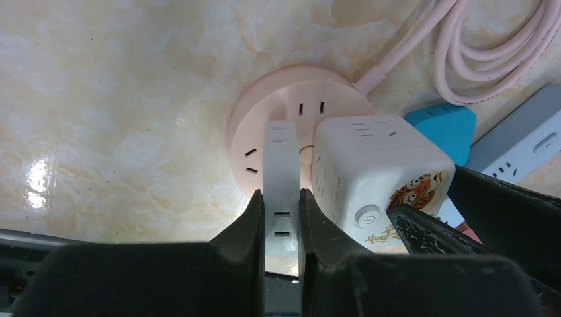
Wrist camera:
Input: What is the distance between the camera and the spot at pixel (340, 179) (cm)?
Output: 13.5 cm
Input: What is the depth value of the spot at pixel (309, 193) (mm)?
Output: 137 mm
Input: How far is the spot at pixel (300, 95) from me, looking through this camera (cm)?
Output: 16.4 cm
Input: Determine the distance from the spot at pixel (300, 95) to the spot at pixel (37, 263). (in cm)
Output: 23.8 cm
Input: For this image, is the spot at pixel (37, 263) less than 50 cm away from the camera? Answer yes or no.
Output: Yes
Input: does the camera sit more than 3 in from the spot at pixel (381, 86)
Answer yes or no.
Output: Yes
